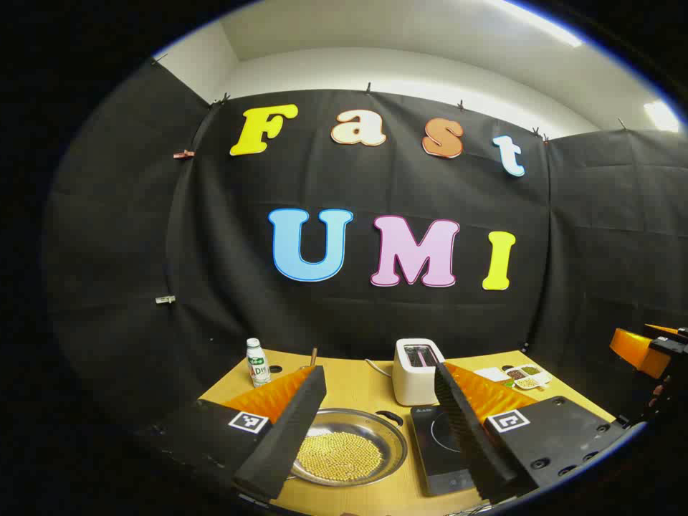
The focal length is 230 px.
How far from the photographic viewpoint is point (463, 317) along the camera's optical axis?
2.897 feet

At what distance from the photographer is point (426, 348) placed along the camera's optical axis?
2.028ft

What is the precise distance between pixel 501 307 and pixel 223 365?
134.3 centimetres

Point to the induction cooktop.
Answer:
(441,443)

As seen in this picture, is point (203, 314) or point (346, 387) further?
point (203, 314)

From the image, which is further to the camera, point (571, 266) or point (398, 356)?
point (571, 266)

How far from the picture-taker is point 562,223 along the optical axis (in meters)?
0.764

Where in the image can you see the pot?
(344, 448)

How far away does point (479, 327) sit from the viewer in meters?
0.878

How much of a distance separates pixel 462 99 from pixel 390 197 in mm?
801

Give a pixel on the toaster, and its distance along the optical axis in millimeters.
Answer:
(416, 371), 487 millimeters

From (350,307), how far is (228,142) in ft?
3.457

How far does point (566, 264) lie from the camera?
29.35 inches

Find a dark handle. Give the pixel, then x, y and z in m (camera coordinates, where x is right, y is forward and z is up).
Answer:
(390, 416), at (0.100, 0.468, -0.474)

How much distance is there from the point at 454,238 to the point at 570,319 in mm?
810

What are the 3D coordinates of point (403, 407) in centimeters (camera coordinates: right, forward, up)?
(14.6, 51.6, -48.5)

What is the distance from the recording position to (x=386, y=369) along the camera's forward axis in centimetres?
74.6

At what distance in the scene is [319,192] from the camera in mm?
903

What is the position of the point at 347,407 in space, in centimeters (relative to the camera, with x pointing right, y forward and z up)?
(-1.2, 52.7, -47.5)

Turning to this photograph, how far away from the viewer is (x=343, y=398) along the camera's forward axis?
1.871 feet

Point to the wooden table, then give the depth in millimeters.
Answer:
[359,388], 632 millimeters
